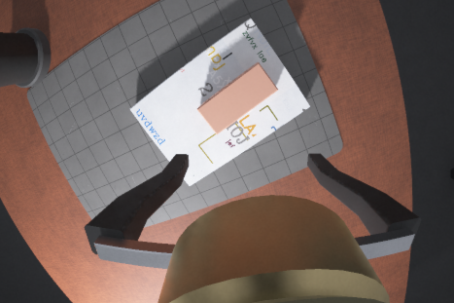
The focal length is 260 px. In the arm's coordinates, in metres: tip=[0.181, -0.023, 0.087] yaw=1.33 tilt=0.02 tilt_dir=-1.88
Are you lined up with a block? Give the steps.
Block: pixel (237, 98)
Going straight down, the gripper lands at: (244, 116)
Offset right in the image ≈ -0.008 m
Offset up in the image ≈ 0.025 m
Image right, in the arm's axes = (cos(yaw), sin(yaw)) = (cos(1.33), sin(1.33)) = (0.238, 0.971)
Image up, in the arm's axes = (-sin(yaw), cos(yaw)) = (-0.971, 0.238)
Move = offset right × image right + offset up × image up = -0.008 × (0.238, 0.971) + 0.025 × (-0.971, 0.238) = (-0.026, -0.002) m
New position = tip + move = (0.181, -0.023) + (-0.026, -0.002) = (0.155, -0.025) m
Length of the move = √((-0.026)² + (-0.002)²) = 0.026 m
Lined up (within 0.02 m)? 0.026 ≥ 0.02, so no
